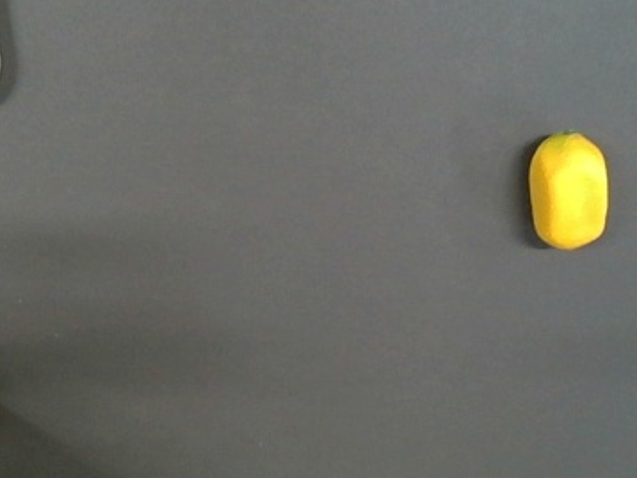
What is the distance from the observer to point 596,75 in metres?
0.50

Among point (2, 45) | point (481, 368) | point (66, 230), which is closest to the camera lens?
point (2, 45)

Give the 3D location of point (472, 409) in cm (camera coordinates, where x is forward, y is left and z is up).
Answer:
(56.8, -12.6, -14.1)

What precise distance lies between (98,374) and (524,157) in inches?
14.42

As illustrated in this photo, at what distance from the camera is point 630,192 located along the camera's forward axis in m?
0.53

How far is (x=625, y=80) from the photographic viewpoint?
50.2 cm

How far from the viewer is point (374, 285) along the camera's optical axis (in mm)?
531

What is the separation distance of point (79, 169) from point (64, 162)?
1.1 centimetres

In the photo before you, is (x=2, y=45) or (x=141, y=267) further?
(x=141, y=267)

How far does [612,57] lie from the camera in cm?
49.7

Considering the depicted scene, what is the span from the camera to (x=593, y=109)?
1.661ft

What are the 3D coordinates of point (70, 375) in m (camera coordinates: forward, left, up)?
(0.536, 0.201, -0.111)

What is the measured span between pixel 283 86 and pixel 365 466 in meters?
0.32

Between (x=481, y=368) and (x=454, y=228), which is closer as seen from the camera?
(x=454, y=228)

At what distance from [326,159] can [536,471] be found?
32.7 cm

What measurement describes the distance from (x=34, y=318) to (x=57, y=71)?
0.623 ft

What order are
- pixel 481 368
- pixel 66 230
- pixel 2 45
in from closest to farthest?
pixel 2 45
pixel 66 230
pixel 481 368

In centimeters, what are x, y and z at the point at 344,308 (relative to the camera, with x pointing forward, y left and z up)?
(53.5, -1.9, -5.4)

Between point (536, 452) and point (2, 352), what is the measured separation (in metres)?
0.45

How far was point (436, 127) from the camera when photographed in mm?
502

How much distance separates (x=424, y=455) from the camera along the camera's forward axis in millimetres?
577

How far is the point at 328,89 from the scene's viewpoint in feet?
1.60

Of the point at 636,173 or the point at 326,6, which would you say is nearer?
the point at 326,6
